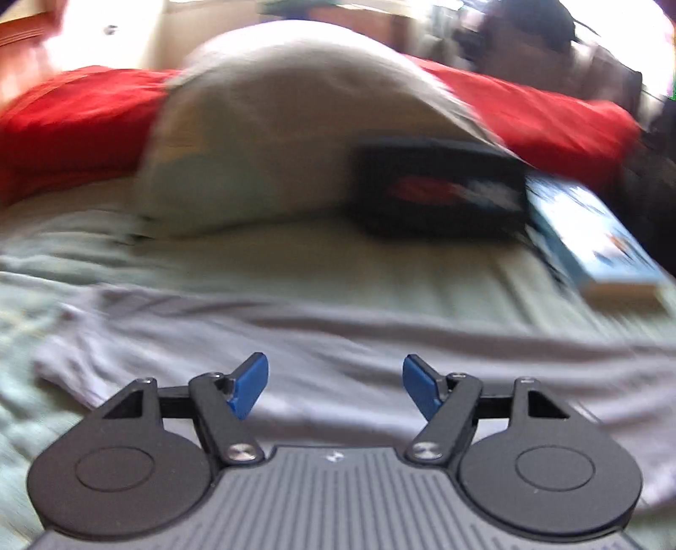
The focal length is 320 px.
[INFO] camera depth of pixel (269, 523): 4 centimeters
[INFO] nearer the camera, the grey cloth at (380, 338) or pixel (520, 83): the grey cloth at (380, 338)
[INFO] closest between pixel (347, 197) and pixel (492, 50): pixel (347, 197)
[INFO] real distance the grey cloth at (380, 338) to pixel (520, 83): 167 centimeters
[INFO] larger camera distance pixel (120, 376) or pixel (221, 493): pixel (120, 376)
